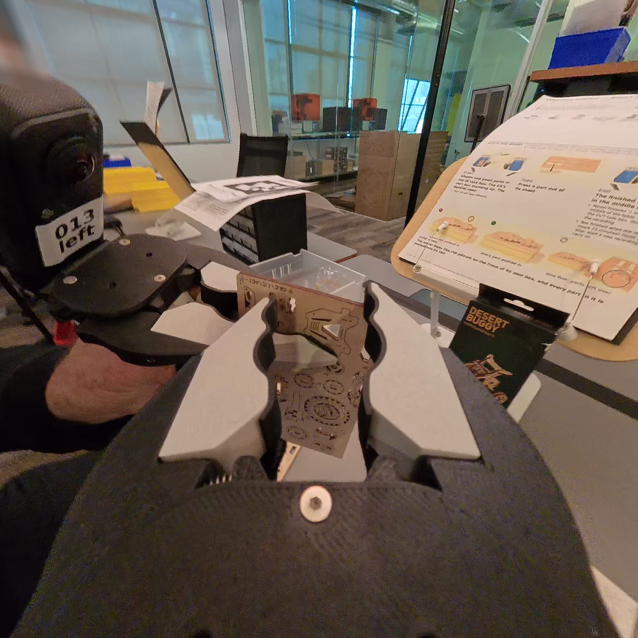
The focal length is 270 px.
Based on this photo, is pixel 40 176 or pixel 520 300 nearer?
pixel 40 176

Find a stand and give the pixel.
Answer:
[421,229]

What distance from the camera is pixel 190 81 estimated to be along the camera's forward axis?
3.997m

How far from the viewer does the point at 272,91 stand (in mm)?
4459

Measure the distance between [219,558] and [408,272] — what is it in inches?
17.99

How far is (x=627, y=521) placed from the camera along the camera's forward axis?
0.300m

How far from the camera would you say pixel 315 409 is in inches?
6.99

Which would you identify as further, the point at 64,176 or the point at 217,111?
the point at 217,111

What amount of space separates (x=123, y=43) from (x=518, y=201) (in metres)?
5.268

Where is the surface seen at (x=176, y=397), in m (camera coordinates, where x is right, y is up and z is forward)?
(-0.040, -0.022, 0.075)

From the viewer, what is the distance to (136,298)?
14.4 cm

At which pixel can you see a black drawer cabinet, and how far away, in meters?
(269, 228), 0.698 meters

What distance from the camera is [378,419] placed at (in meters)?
0.070

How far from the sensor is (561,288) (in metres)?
0.326

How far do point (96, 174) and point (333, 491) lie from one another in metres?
0.175

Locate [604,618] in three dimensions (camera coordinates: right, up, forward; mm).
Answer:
(44, -46, 41)

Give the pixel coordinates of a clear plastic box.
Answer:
(311,272)

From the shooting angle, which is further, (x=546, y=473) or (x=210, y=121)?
(x=210, y=121)

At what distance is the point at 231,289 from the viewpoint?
0.165 m

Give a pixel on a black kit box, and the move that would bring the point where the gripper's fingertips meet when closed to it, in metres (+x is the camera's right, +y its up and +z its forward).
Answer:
(500,352), offset (0.222, -0.056, 0.174)

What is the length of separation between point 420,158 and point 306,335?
6.404 ft

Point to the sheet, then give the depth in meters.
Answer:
(320,400), 0.174 meters
